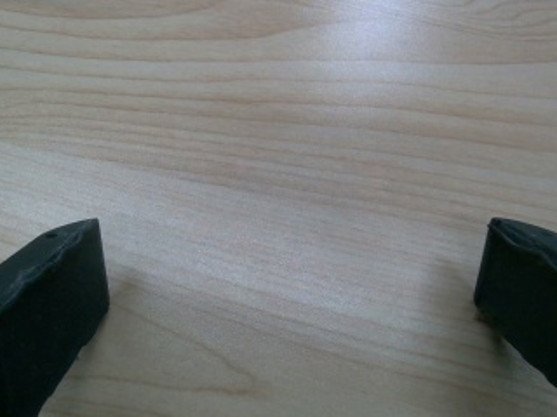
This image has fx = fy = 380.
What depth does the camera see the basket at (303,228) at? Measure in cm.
basket not found
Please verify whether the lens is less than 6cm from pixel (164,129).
no
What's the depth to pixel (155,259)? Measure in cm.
10.3cm
